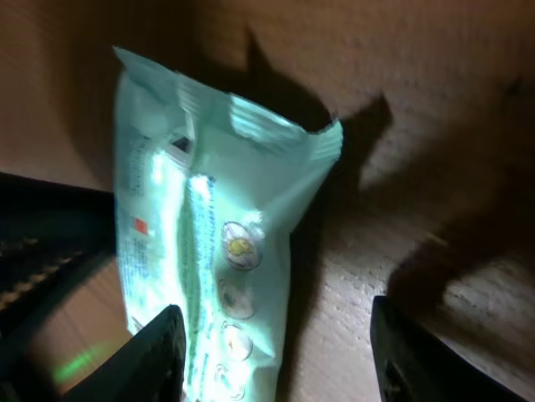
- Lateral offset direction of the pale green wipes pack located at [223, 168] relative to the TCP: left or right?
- left
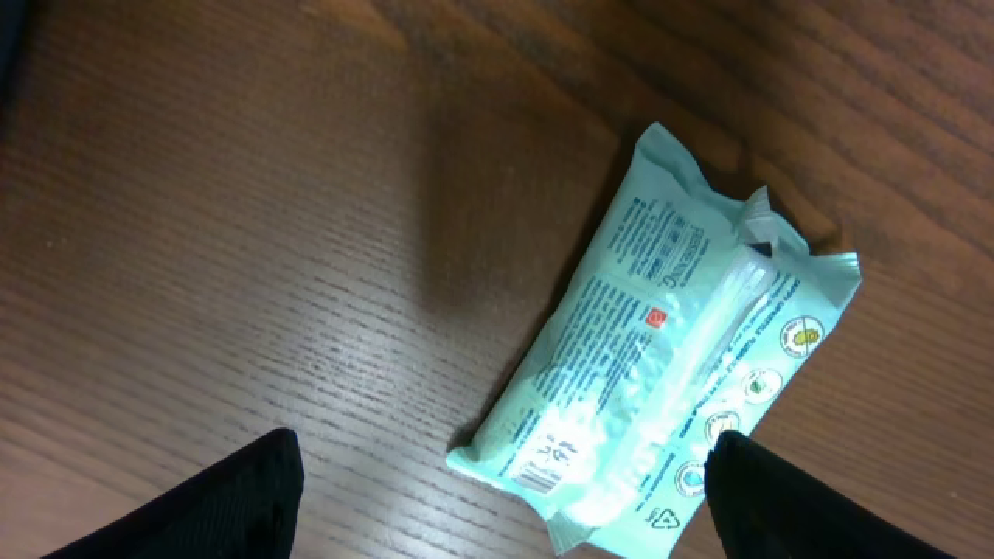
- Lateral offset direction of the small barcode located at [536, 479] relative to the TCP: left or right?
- right
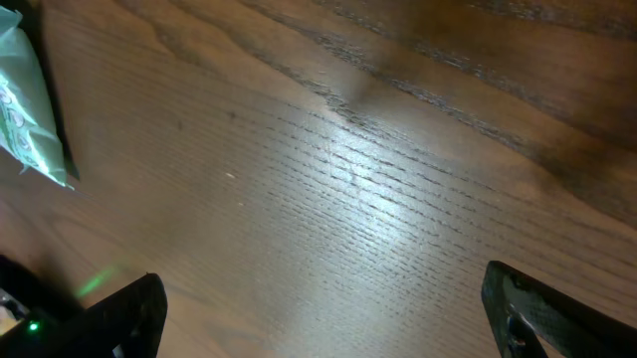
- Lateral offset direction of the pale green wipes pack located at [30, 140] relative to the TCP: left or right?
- left
